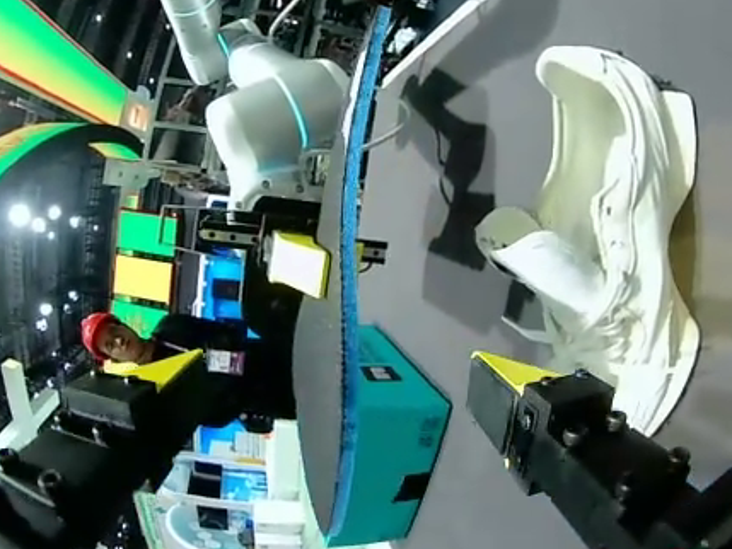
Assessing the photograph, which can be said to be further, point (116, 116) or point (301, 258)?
point (116, 116)

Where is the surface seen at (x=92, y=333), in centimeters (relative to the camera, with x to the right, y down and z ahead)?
(-96.5, 24.6, 101.2)

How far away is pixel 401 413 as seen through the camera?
1.476ft

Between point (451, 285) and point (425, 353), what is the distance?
123 millimetres

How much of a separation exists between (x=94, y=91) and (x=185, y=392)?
6.57 m

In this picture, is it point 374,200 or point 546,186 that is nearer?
point 546,186

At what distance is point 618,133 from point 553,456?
259mm

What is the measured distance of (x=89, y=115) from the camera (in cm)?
412.4

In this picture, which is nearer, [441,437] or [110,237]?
[441,437]

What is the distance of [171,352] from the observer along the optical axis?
4.101ft

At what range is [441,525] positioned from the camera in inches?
16.74

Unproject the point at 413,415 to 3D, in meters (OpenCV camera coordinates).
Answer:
(0.064, 0.189, 0.455)

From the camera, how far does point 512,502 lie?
0.31 m

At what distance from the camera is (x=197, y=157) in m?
2.01

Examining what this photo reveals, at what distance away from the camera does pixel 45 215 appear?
4.13 m

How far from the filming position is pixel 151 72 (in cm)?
534.6

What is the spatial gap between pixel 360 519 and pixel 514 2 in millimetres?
784
